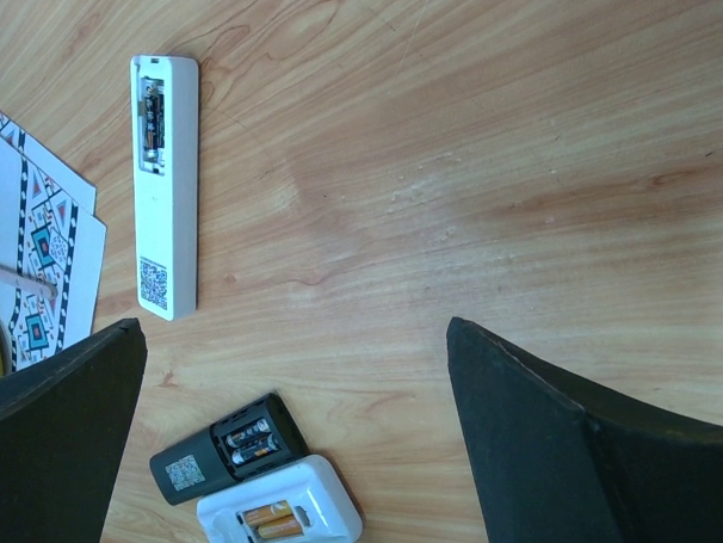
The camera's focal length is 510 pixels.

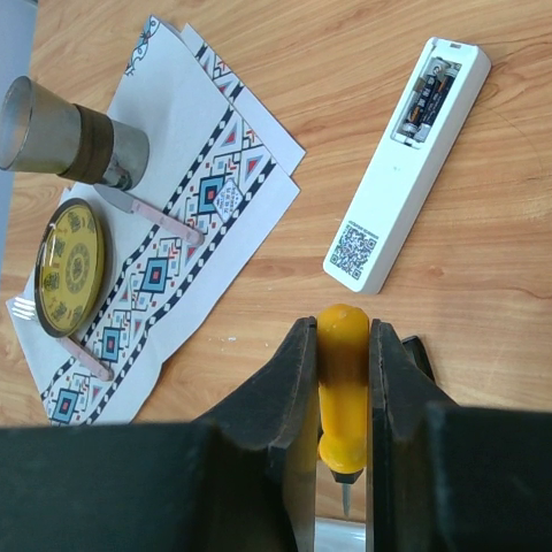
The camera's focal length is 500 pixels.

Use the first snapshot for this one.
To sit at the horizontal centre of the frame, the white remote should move right.
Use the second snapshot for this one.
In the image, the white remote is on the right.
